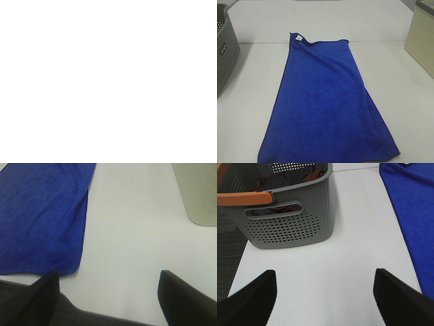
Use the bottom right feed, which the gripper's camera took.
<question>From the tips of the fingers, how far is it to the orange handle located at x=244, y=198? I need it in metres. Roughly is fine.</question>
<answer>Around 0.26 m.</answer>
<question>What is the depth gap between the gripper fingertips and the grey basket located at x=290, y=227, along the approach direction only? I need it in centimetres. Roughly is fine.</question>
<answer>Around 28 cm.</answer>
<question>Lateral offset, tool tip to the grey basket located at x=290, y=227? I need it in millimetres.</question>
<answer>78 mm left.</answer>
